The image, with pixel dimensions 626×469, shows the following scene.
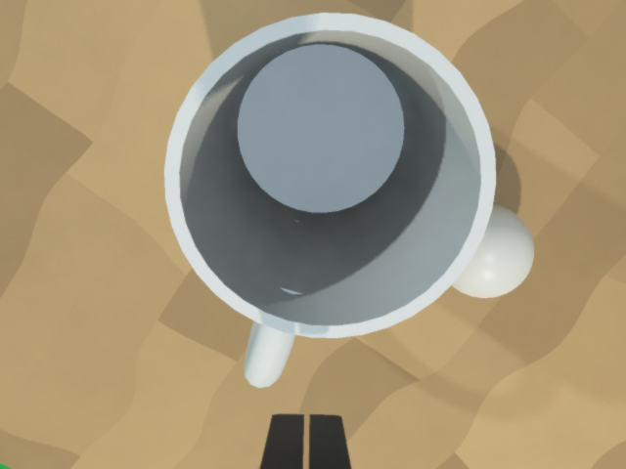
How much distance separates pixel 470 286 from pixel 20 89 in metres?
0.179

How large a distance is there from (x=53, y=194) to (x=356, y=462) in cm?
17.6

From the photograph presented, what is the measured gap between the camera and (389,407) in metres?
0.244

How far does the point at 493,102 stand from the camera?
0.204 metres

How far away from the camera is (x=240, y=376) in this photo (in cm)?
23.9

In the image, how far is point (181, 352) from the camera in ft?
0.772

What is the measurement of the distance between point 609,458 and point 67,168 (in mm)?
268

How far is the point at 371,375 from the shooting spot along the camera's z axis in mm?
239

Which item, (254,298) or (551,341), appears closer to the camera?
(254,298)

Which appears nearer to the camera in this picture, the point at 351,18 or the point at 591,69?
the point at 351,18

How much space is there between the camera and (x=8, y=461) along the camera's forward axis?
0.252m

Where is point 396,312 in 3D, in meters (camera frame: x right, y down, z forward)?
(0.018, 0.017, 0.121)

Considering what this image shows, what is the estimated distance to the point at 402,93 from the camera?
0.602ft

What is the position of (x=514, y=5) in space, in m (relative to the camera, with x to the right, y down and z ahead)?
(0.072, -0.081, 0.194)

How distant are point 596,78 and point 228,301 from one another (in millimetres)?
164

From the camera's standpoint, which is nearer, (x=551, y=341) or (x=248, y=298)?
(x=248, y=298)

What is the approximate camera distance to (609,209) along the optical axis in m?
0.217
